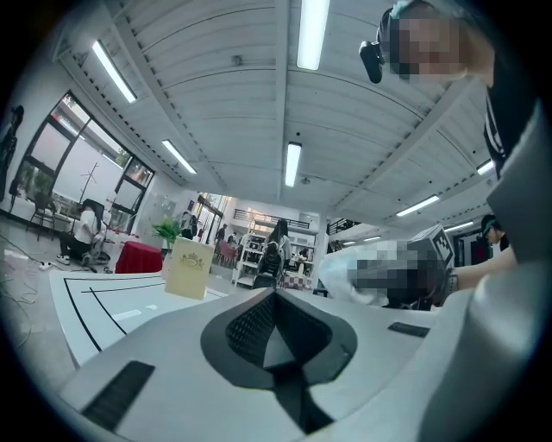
**Which has the larger depth value, the surface at <396, 186> or the surface at <295, 194>?**
Seen from the camera, of the surface at <396, 186> and the surface at <295, 194> the further one is the surface at <295, 194>.

**Figure out whether the surface at <295, 193> or the surface at <203, 132> is nearer the camera.**
From the camera's viewpoint, the closer of the surface at <203, 132> and the surface at <295, 193> is the surface at <203, 132>.

**Let me know the depth of the surface at <177, 191>. Answer in m.**
The estimated depth of the surface at <177, 191> from the camera is 4.1 metres.

**The surface at <282, 186> — depth, in m?**
The camera depth at the surface at <282, 186> is 3.8 metres.

**Give me the depth of the surface at <211, 191>. Answer in m.**
Looking through the camera, the surface at <211, 191> is about 4.2 metres away.

